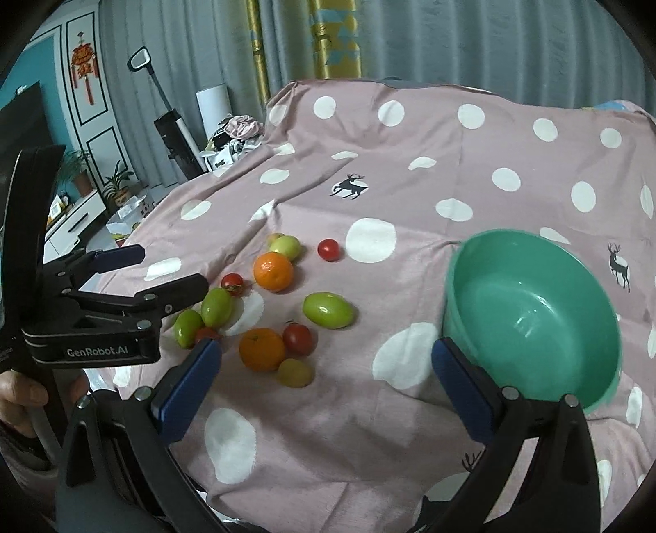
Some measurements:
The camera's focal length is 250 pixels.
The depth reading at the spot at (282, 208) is 389 mm.
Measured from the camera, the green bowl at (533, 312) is 222 mm away.
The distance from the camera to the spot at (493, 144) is 440 mm.
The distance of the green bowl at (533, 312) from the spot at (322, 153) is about 587 mm.
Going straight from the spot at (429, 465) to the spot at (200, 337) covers 246 mm.
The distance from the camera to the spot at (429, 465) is 137 mm.
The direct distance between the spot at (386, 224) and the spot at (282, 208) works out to 167 mm.
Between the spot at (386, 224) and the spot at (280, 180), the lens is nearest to the spot at (386, 224).
